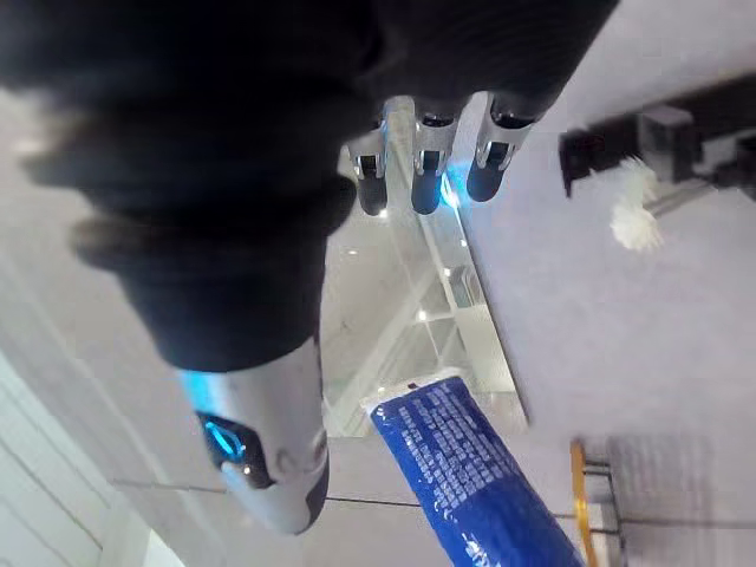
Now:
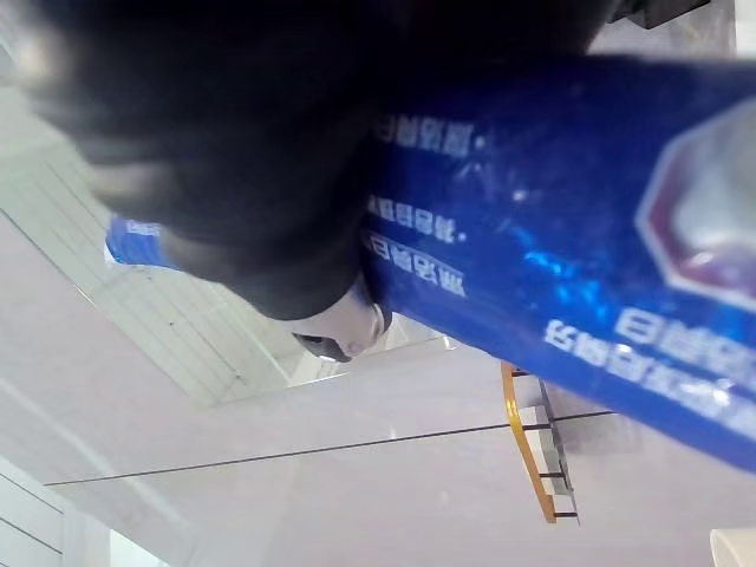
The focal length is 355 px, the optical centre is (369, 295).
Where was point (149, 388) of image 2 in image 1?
hidden
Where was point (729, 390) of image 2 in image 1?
out of view
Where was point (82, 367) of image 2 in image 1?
[167, 388]
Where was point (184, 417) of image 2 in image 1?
hidden
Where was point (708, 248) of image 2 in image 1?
out of view
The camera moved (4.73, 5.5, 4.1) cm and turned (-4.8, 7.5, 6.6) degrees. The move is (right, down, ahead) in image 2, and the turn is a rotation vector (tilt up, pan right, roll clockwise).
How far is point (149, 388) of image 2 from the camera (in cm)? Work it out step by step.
Same point in image 1: hidden, so can't triangulate
Depth by eye ≈ 69.7 cm
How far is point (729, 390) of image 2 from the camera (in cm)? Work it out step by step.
Same point in image 1: out of view, so can't triangulate
Depth by eye ≈ 4.9 cm
